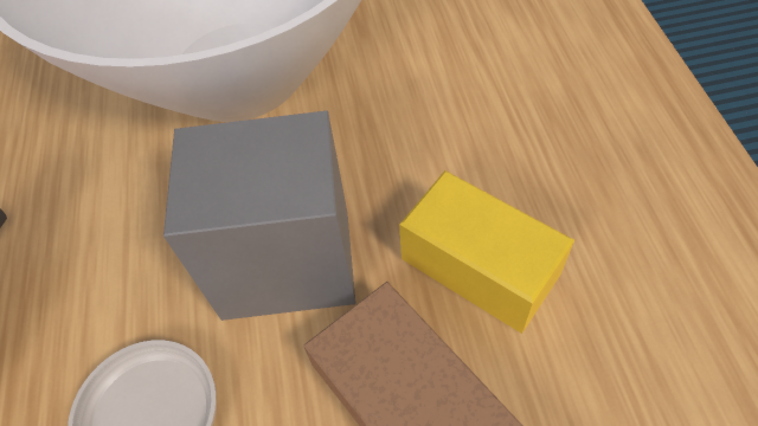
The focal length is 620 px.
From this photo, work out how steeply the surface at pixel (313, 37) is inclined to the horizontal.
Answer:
65°
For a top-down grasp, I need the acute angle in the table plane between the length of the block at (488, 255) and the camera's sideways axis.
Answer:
37°
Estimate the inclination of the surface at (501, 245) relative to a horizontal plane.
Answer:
0°
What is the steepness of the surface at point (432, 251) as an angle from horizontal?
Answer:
89°
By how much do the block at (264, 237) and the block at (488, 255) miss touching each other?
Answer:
2cm
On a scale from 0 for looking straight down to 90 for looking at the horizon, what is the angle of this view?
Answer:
33°
